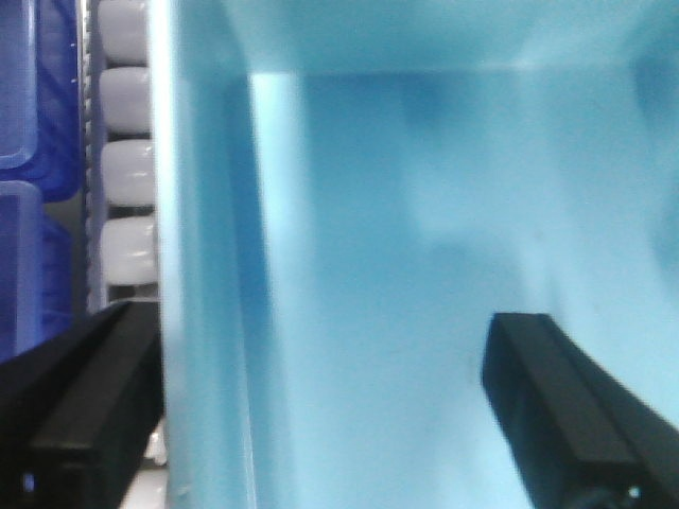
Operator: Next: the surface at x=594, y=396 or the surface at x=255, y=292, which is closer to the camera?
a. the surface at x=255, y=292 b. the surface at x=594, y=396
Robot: b
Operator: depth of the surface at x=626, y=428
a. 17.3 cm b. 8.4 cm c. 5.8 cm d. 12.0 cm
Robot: b
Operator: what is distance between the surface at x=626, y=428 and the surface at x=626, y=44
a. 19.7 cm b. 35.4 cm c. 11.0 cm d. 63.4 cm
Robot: a
